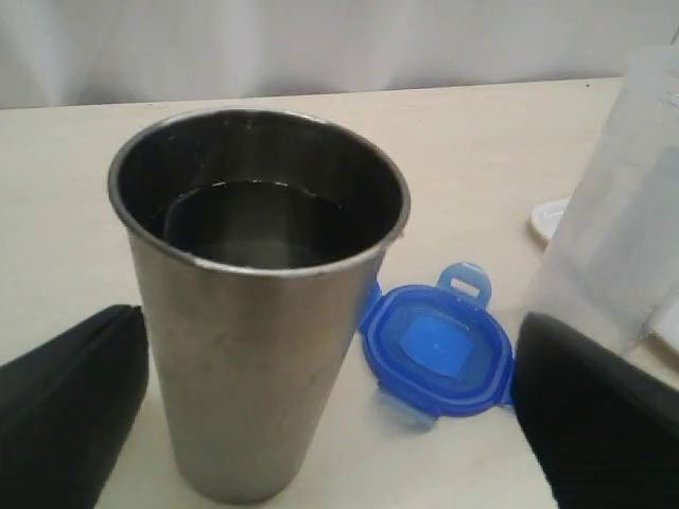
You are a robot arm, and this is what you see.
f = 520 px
- Which is closer: pixel <128, 235>, pixel <155, 75>?
- pixel <128, 235>
- Please tell me the depth of pixel <215, 210> as seen from the camera. (in cm)
- 20.0 cm
- Let me know the depth of pixel <607, 243>. (in cm)
- 27.1 cm
- Depth estimate for pixel <647, 17>, please. (in cm)
- 71.3 cm
- Pixel <117, 200> — depth? (in cm)
- 13.7 cm
